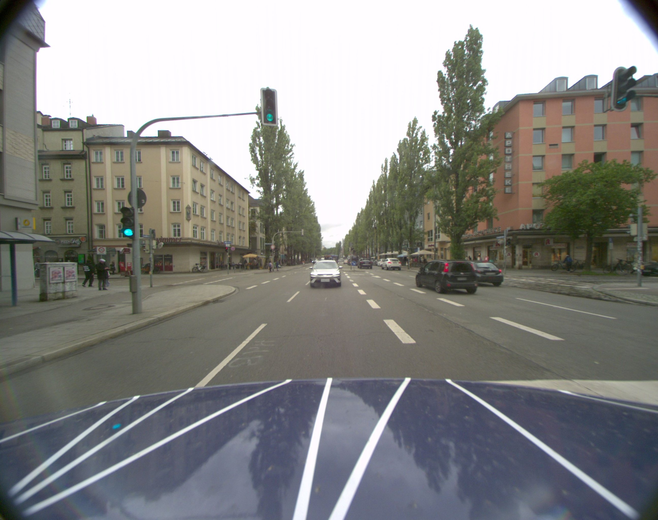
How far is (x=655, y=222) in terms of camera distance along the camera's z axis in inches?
949

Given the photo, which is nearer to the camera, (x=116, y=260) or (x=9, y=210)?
(x=9, y=210)

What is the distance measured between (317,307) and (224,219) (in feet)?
114

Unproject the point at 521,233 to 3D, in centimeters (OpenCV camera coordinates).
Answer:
(1963, -298, 2368)

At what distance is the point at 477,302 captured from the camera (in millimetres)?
8584

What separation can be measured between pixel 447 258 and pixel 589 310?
38.1m

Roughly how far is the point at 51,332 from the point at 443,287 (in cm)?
1234

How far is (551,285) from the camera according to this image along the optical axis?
13111 millimetres

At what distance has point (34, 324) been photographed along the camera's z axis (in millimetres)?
6416

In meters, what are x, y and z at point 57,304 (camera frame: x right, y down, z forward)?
(-11.03, 1.70, 9.34)

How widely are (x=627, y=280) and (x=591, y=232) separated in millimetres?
5232

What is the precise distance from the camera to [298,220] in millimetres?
61138

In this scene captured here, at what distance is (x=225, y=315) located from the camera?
748 centimetres

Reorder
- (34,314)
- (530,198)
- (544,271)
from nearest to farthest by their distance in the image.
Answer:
(34,314)
(544,271)
(530,198)

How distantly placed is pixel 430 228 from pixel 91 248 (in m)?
55.0

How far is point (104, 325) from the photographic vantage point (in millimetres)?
6313

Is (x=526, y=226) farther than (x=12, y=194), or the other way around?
(x=526, y=226)

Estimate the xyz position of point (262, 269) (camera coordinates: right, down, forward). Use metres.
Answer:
(-11.11, 1.04, 37.96)

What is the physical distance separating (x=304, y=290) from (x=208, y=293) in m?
5.03

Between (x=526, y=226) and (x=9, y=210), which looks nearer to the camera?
(x=9, y=210)

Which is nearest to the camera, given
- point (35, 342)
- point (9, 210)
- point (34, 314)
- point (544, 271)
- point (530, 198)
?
point (35, 342)

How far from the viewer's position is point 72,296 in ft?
33.6

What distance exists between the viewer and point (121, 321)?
21.6 ft
